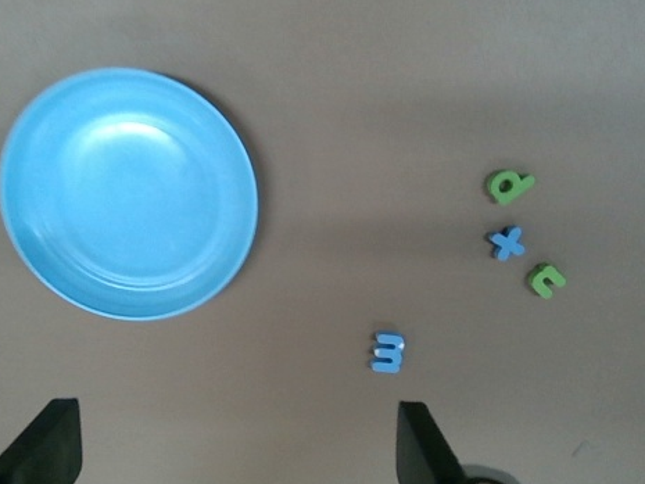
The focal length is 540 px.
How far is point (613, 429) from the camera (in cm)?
49.7
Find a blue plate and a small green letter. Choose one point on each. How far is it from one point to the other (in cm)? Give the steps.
Blue plate: at (131, 197), depth ≈ 43.5 cm
Small green letter: at (506, 186), depth ≈ 43.1 cm
Offset in the image plane ≈ 30.3 cm
Depth offset = 43.5 - 43.1 = 0.4 cm
Total distance = sqrt(offset in the image plane^2 + depth offset^2) = sqrt(30.3^2 + 0.4^2) = 30.3 cm
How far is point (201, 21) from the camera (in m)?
0.401
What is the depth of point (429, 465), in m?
0.116
